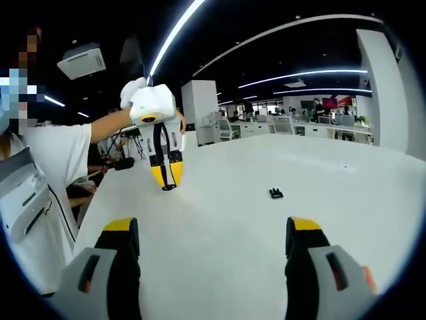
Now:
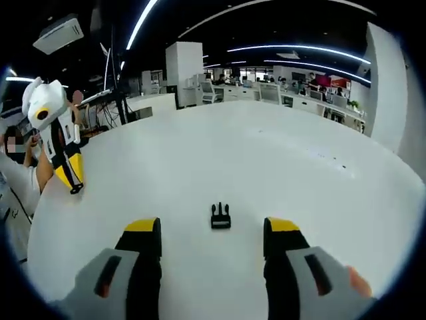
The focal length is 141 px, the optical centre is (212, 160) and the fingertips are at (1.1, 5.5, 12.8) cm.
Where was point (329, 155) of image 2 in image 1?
[341, 166]
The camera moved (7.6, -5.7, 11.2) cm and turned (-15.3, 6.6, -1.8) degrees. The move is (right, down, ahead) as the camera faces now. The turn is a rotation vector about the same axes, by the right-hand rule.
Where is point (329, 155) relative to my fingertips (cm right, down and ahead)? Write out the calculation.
Match in image 1: (341, 166)
Lens distortion: too large to triangulate
Depth by eye: about 22.8 cm
Right of the camera: about 25.3 cm
Down from the camera: about -0.9 cm
Offset = (right, down, depth) - fingertips = (25.3, -0.9, 22.8) - (1.1, 5.5, 12.8) = (24.2, -6.4, 10.0) cm
Is that point where the fingertips would close? no
